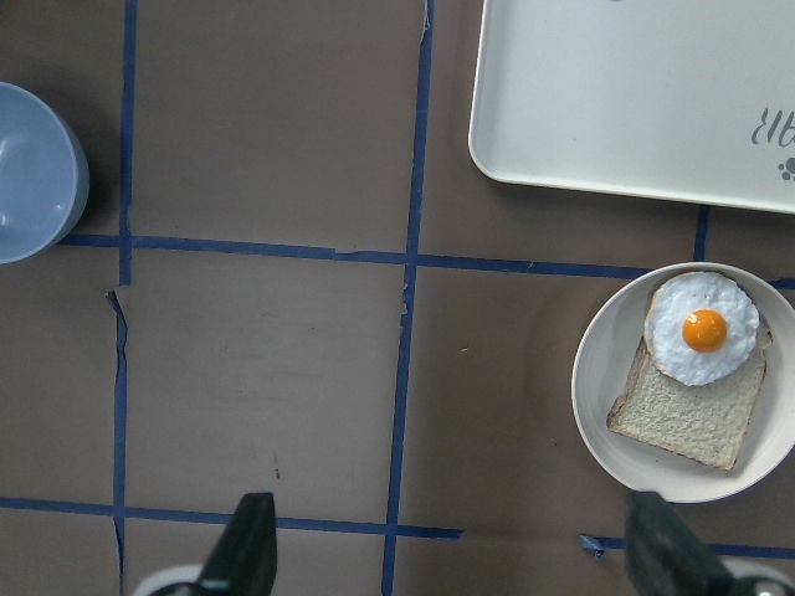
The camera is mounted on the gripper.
<question>Would the gripper still be short of the fried egg after advancing 20 centimetres in the direction it points?</question>
<answer>Yes.</answer>
<question>Please report the left/right offset of the fried egg from the gripper. I need it in cm.</question>
<answer>right: 22.4</answer>
<question>whats the distance gripper tips -> the bread
I need it in cm. Leave out the unit.</question>
<answer>39.1</answer>
<question>How far past the fingertips, in the pointing direction, is the plate located at (641,466), in cm? Leave out the unit.</question>
<answer>31.5</answer>
